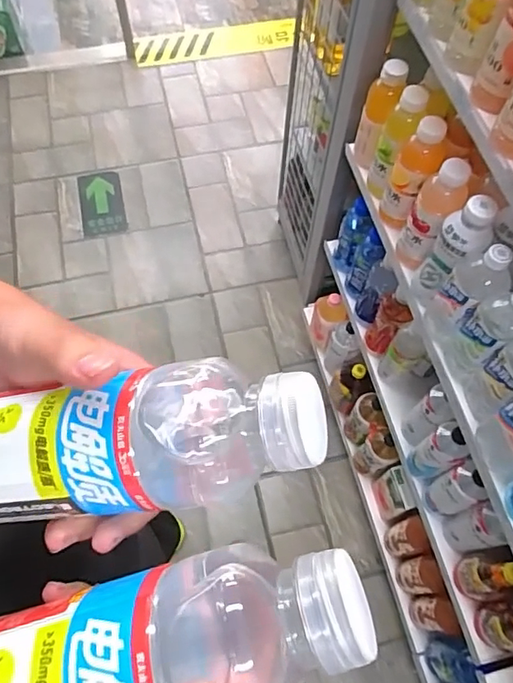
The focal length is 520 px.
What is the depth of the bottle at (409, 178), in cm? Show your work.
Edges: (444, 120), (382, 221)
Physical span ≈ 18.9 cm
Apparent span = √((444 − 382)² + (221 − 120)²) = 119 px
Depth = focal length × physical span ÷ apparent span = 520 × 18.9 ÷ 119 = 82.6 cm
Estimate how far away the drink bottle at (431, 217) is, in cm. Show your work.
Edges: (467, 161), (396, 257)
Physical span ≈ 18.4 cm
Apparent span = √((467 − 396)² + (257 − 161)²) = 119 px
Depth = focal length × physical span ÷ apparent span = 520 × 18.4 ÷ 119 = 80.4 cm
